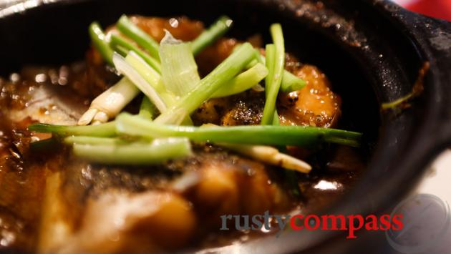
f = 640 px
1. Depth-wise, point (116, 217) or point (424, 38): which comes first? Reply in plain English.
Point (116, 217) is closer to the camera.
2. Depth-wise, the spring onion at (238, 132) or point (376, 56): which comes first? Reply in plain English.
The spring onion at (238, 132) is closer to the camera.
3. In this picture, how far from the camera is point (450, 116)? In centimeters, please. Reply in plain English.
Its depth is about 20.3 cm.
